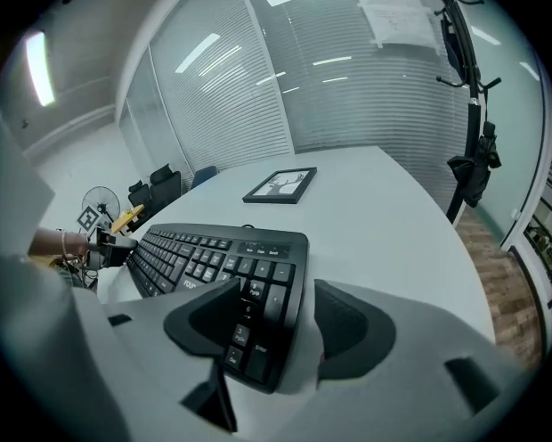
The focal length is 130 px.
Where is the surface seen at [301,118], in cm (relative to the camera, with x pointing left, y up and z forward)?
(-13.4, 53.2, 58.3)

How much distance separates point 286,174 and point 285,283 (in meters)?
0.372

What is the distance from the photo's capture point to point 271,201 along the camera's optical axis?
0.304 meters

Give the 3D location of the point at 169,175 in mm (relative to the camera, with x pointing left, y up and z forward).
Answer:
(1275, 532, 1290)

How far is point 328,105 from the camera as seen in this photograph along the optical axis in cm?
48.8

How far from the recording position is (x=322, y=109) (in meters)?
0.510

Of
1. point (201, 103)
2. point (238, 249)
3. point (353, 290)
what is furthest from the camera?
point (201, 103)

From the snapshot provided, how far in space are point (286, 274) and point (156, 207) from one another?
6.101ft

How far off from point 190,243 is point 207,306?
0.126 meters

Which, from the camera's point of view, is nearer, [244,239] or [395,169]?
[244,239]

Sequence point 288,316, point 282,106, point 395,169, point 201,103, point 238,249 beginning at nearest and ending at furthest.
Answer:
point 288,316
point 238,249
point 395,169
point 282,106
point 201,103

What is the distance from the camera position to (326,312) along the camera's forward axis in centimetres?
8.7

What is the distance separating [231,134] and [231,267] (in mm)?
955

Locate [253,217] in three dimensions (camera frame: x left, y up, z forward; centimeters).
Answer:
(4.8, 0.7, 28.0)

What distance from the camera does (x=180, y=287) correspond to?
140mm

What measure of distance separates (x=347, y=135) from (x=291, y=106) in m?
0.326

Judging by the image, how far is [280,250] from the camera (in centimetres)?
12.6

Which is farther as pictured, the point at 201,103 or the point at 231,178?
the point at 201,103

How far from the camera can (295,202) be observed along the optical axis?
0.274m

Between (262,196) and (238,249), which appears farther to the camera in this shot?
(262,196)

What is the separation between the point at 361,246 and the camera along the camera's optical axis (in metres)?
0.155

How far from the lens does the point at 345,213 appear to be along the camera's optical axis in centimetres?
21.2

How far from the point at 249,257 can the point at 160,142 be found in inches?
75.72
